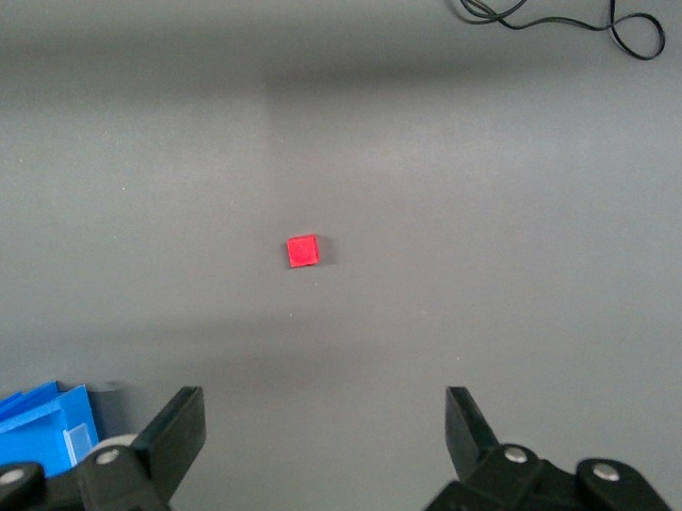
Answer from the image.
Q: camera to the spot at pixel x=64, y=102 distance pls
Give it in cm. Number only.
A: 56.5
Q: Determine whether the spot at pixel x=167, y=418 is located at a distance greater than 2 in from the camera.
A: Yes
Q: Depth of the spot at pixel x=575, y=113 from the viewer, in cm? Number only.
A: 55.0
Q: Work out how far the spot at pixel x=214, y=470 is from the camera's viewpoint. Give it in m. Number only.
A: 0.634
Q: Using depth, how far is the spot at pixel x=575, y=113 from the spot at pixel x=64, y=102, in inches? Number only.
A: 27.5
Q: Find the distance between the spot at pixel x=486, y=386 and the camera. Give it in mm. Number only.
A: 605
